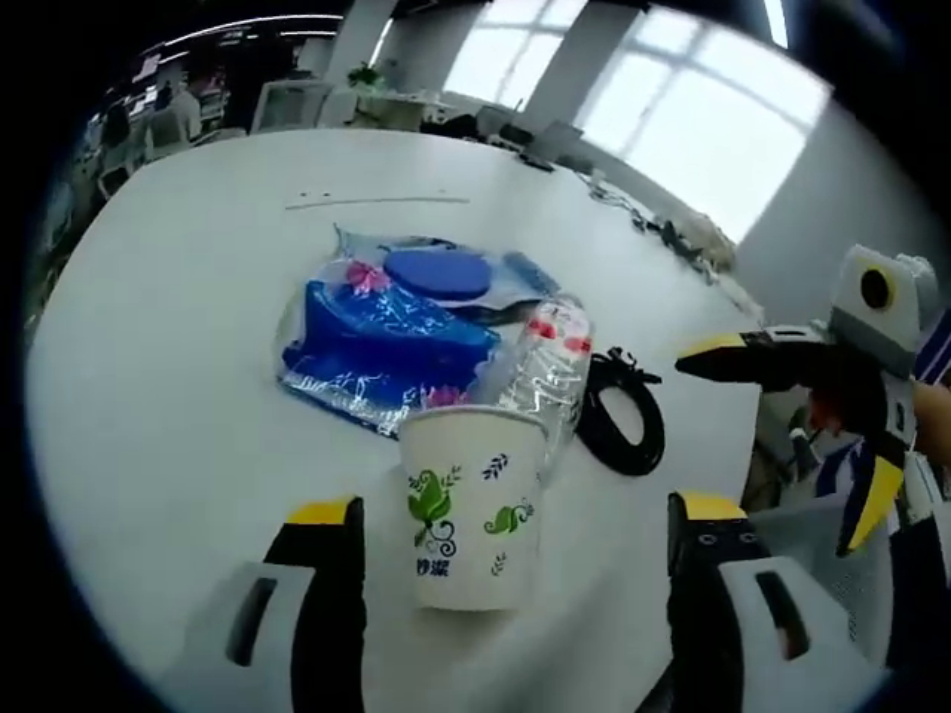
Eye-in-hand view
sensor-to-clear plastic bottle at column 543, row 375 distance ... 187 millimetres
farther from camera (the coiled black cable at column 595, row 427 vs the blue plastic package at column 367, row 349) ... the coiled black cable
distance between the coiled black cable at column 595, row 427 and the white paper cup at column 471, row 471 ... 139 millimetres
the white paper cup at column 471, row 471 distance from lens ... 116 millimetres
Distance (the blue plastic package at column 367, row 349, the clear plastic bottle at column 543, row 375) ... 109 millimetres
